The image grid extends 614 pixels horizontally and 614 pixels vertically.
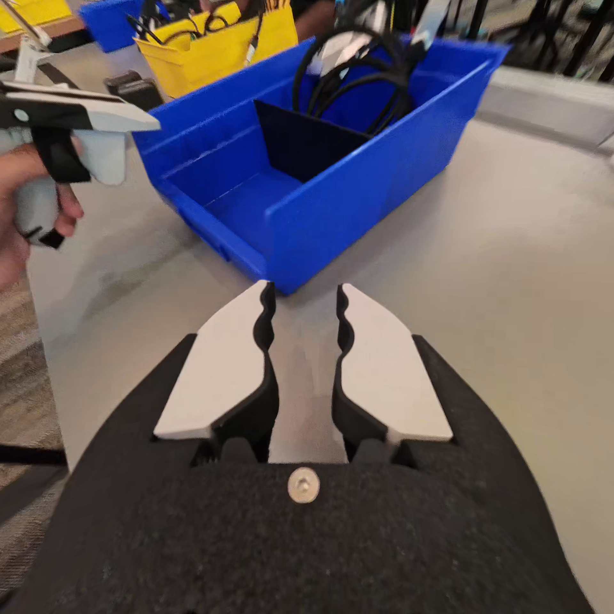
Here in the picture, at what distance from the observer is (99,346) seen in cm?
23.3

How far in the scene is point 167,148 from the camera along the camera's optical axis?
0.873ft

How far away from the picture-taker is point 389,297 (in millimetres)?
227

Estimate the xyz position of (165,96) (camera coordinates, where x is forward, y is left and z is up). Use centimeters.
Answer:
(64.2, 35.3, 52.4)

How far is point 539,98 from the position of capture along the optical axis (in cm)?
37.5

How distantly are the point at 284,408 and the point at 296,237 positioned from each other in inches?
4.83

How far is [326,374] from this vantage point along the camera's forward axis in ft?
0.646

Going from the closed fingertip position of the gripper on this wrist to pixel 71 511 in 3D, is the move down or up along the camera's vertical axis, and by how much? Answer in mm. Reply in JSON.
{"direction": "down", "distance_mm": 49}

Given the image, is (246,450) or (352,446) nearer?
(246,450)

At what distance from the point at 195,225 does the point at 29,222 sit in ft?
0.440

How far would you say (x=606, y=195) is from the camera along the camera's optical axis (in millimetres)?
260

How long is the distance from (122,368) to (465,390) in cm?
25.1

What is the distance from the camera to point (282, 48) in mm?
586

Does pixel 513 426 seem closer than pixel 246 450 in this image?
No

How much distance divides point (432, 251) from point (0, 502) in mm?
1374

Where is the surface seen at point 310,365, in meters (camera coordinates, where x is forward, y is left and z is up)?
(0.202, -0.003, -0.046)

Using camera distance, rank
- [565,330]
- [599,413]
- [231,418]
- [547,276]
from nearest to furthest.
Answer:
[231,418], [599,413], [565,330], [547,276]

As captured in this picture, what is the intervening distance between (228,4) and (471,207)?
772 mm

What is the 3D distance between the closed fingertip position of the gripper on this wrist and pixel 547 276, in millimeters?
220

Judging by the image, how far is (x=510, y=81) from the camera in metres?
0.412

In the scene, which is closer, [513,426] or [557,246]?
[513,426]

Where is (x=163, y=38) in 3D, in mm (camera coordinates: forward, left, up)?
(592, 329, 616)

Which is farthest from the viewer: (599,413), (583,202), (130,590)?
(583,202)

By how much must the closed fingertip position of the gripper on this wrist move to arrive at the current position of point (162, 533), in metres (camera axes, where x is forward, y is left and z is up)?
(-0.100, 0.023, -0.048)

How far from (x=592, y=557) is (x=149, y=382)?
225mm

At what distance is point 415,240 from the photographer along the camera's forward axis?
259mm

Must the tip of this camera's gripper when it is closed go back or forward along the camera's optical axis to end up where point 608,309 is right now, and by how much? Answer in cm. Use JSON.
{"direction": "forward", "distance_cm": 5.6}
